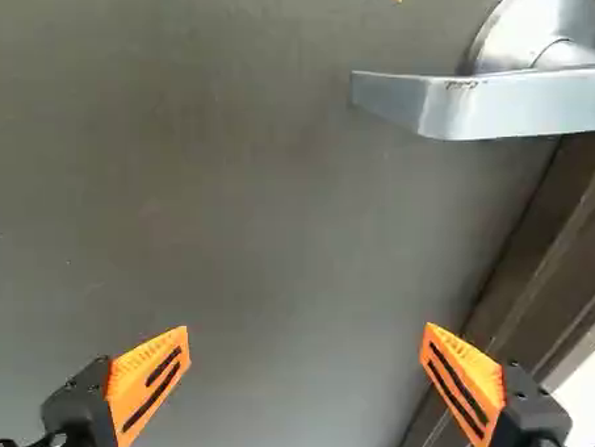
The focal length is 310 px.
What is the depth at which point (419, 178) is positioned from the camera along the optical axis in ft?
0.718

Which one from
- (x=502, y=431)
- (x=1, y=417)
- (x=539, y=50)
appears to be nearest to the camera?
(x=502, y=431)

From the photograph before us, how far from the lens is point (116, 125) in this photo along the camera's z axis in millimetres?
154

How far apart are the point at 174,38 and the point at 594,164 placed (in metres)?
0.269

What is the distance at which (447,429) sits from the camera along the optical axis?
1.319 ft

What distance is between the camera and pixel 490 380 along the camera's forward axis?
0.122 metres

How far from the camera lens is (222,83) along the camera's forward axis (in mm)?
158

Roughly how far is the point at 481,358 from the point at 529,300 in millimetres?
186

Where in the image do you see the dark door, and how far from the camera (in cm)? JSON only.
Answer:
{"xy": [222, 209], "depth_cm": 19.0}

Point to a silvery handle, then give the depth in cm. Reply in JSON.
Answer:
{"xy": [523, 104], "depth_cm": 12.9}

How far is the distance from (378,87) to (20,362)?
286 mm

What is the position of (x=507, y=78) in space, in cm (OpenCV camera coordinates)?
(7.8, -5.4, 12.3)

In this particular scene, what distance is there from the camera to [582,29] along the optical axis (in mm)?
181

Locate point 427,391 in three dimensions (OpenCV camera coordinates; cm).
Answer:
(18.6, 23.9, 42.2)

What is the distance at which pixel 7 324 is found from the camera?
0.191 metres

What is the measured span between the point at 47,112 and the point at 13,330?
14.8 cm

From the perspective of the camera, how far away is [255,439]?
350 mm

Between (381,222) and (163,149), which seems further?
(381,222)

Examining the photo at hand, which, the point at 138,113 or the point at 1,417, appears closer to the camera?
the point at 138,113
